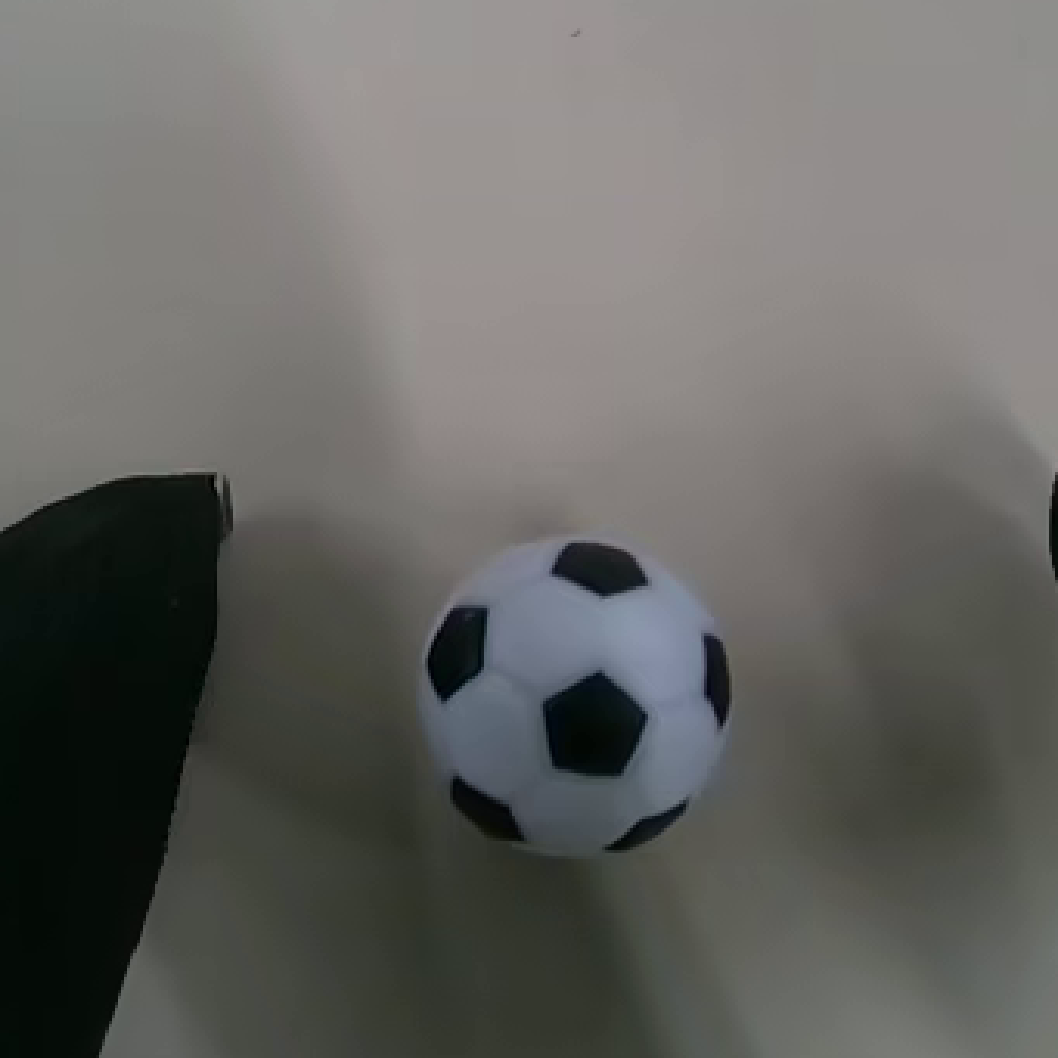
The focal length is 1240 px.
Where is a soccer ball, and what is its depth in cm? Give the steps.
Location: (575, 696)
Edge pixels: (575, 541), (575, 854)
Span in pixels = 854 - 541 = 313 px
Physical span ≈ 2.1 cm
Distance = focal length * physical span / span in pixels = 1240 * 2.1 / 313 = 8.3 cm
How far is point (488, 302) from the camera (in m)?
0.12
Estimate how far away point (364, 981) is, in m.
0.09
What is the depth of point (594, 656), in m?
0.08
